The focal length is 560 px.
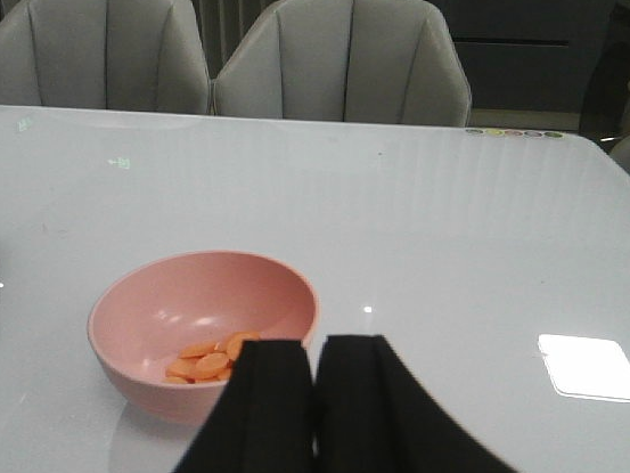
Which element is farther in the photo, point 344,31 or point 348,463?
point 344,31

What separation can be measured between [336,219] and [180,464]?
0.481 meters

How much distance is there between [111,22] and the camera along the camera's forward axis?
1.086m

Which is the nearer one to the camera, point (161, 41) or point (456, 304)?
point (456, 304)

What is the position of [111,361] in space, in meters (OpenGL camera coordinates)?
(-0.106, -0.065, -0.292)

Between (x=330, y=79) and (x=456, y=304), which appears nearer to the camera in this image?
(x=456, y=304)

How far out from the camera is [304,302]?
35.9cm

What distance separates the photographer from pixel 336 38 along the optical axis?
3.450 feet

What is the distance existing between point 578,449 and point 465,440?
280 mm

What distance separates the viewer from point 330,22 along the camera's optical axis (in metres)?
1.047

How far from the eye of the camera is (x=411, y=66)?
3.290ft

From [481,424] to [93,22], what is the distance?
105.9cm

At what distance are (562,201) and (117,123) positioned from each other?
0.608 m

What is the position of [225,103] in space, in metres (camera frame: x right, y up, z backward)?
(-0.162, 0.241, -1.002)

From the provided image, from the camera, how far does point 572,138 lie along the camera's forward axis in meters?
0.777

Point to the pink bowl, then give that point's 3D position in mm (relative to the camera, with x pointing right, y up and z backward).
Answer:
[145,309], at (-113, -48, -370)

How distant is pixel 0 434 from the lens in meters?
0.317

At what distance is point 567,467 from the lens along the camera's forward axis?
305 millimetres
